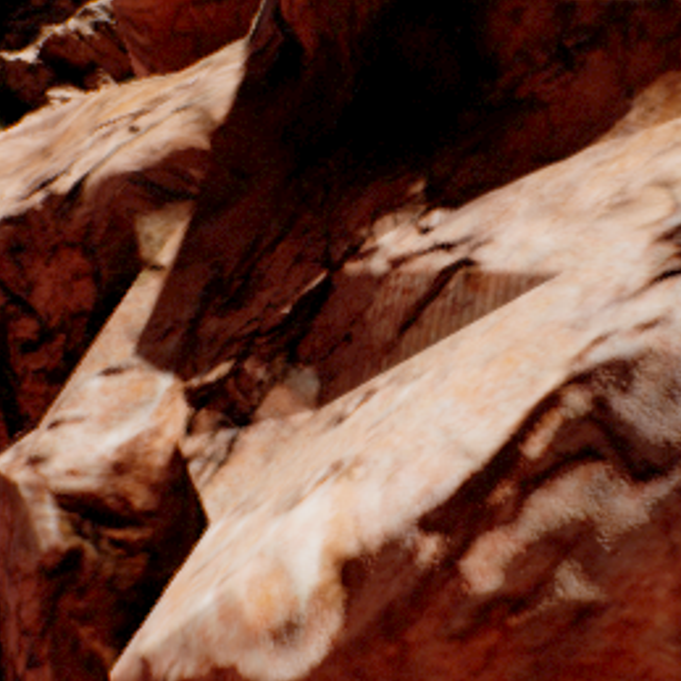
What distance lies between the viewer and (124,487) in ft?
37.3

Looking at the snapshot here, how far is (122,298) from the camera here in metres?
14.7

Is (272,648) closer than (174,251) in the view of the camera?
Yes

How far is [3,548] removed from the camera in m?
12.3

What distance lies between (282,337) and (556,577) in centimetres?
672

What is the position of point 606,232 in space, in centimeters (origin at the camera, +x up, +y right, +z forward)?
(113, 276, 843)

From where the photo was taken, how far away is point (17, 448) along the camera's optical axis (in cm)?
1301

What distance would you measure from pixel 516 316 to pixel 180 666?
166 inches

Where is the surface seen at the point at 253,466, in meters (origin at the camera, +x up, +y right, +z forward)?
(-1.54, -1.03, 10.74)

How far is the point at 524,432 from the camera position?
6.39 m

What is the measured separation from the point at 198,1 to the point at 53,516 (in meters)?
16.4

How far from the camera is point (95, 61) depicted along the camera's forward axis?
63.6 m

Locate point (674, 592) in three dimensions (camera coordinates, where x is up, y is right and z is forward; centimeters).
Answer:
(-162, 217, 535)

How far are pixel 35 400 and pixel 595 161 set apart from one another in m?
11.3

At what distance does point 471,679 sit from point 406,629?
55cm

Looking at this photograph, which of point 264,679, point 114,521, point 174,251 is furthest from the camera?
point 174,251

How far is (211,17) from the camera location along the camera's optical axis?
2309 centimetres

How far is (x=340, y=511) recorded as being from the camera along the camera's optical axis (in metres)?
6.95

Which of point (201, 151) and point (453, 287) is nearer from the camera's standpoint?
point (453, 287)

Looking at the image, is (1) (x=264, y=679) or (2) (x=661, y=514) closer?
(2) (x=661, y=514)

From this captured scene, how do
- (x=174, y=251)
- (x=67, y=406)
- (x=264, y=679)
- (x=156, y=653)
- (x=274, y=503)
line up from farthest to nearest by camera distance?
1. (x=174, y=251)
2. (x=67, y=406)
3. (x=274, y=503)
4. (x=156, y=653)
5. (x=264, y=679)

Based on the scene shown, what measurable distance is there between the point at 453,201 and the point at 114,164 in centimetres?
694

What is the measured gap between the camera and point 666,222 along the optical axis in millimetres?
7844
